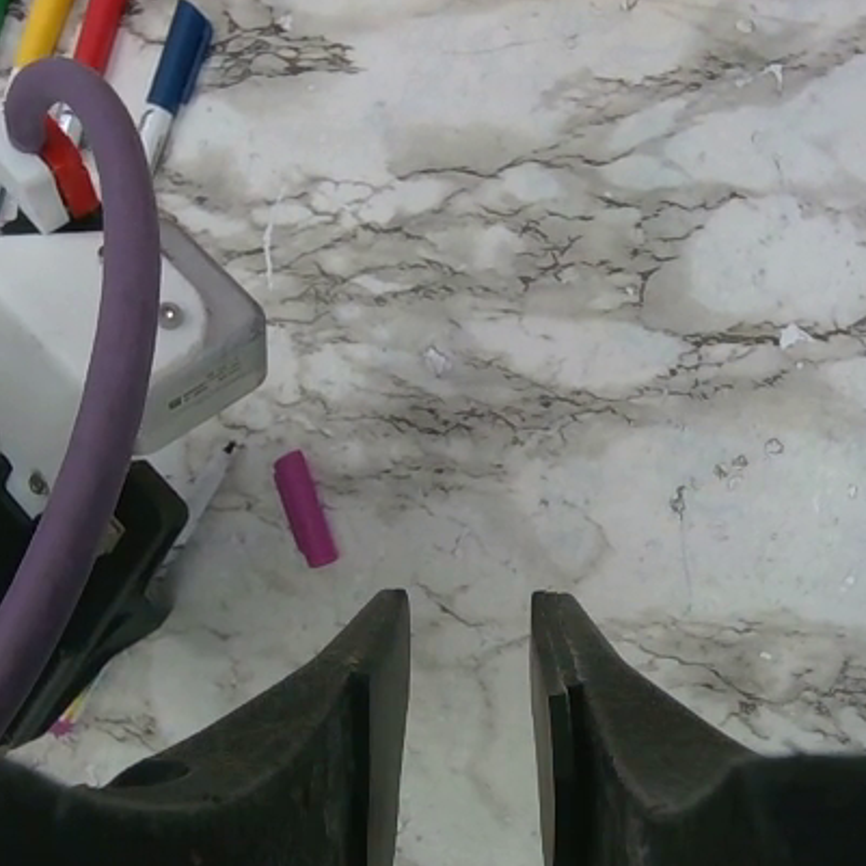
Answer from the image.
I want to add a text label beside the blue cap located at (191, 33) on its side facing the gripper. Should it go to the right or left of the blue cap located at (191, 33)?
Right.
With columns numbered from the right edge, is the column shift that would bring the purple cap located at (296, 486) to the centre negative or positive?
Negative.
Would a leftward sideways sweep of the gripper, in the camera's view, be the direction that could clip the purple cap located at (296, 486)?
Yes.
